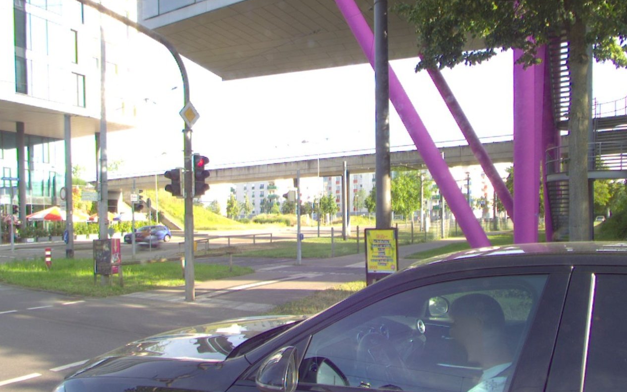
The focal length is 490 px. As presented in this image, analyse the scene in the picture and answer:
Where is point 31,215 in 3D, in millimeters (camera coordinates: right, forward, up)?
(-26403, 44702, -1712)

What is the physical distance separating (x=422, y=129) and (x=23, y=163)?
38936 millimetres

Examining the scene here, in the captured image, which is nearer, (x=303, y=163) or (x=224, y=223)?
(x=303, y=163)

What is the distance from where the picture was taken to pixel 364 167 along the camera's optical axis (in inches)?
1747

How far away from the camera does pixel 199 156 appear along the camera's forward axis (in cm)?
999

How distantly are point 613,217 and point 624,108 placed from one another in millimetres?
10058

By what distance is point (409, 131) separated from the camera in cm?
2027

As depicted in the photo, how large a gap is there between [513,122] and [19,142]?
42.5 m

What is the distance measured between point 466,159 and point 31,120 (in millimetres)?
38009

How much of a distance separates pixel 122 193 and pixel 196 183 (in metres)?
60.6

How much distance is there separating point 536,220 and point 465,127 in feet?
44.9

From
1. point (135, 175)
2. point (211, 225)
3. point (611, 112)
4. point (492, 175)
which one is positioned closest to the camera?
point (611, 112)

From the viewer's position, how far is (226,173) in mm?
52265

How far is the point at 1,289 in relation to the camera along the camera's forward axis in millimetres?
11573

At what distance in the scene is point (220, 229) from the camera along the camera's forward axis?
63.4 m

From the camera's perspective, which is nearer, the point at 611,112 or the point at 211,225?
the point at 611,112

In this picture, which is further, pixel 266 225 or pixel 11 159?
pixel 266 225

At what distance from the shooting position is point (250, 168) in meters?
50.7

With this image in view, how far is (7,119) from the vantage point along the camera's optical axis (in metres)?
43.2

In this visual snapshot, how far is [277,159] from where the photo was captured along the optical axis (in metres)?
49.3

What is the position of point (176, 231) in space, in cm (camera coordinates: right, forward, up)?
(-1710, 6031, -426)

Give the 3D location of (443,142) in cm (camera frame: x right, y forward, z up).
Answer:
(1064, 4108, 416)

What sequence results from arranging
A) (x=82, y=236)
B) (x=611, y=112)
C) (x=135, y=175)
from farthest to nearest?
(x=135, y=175), (x=82, y=236), (x=611, y=112)
